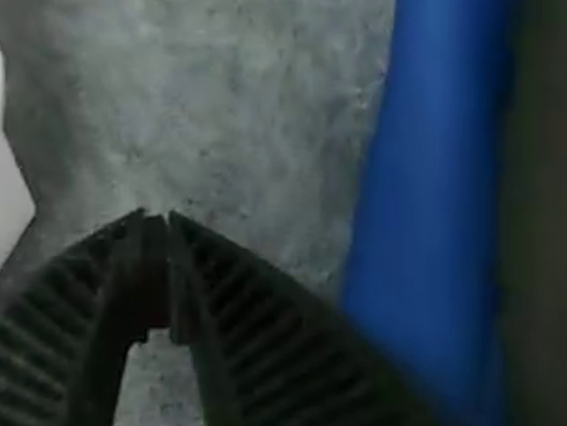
Can you tell how far the blue shirt seen at (436, 101) is from the camera? In centimeters, please. Leave out the unit. 11.1
What's the length of the vector from the spot at pixel (555, 123) to the spot at pixel (518, 37)? In centimeters, please. Leave out the unit. 1.3
Can you estimate how far the blue shirt seen at (436, 101) is from the spot at pixel (430, 330)? In centimeters, please. Leave out the unit. 3.1
